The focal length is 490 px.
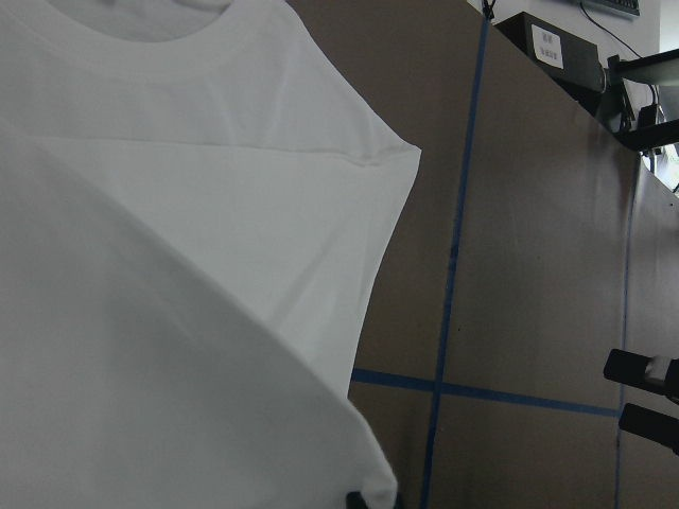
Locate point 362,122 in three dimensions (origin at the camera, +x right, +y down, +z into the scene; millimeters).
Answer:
(19, -114, 417)

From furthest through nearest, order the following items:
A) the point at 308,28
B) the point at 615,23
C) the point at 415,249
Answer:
the point at 615,23 → the point at 415,249 → the point at 308,28

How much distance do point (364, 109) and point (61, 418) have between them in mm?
314

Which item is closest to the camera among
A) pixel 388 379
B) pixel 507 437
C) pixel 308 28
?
pixel 308 28

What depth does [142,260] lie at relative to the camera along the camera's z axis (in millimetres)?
292

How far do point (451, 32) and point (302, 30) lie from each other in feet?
0.649

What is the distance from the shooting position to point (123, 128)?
29.4 cm

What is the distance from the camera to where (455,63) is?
50.8 cm

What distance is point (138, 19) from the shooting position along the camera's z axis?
0.304 meters

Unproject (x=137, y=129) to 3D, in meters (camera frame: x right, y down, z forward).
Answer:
(-0.123, -0.077, 0.299)

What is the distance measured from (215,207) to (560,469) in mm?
514

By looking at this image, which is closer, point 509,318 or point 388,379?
point 388,379

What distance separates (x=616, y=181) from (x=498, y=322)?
38.1 centimetres

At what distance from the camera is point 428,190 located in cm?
46.7

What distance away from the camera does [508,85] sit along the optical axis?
57.0cm

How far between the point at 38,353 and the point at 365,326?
0.231 m

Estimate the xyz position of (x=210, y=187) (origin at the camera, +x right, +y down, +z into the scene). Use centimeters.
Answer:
(-8.5, -4.6, 32.4)

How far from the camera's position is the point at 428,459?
440 mm

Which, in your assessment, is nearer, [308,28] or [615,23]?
[308,28]

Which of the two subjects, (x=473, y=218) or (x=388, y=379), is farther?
(x=473, y=218)

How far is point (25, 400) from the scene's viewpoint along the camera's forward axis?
250 millimetres

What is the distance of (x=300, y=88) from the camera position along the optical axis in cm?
37.9

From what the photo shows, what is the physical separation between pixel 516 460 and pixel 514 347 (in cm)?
12.0
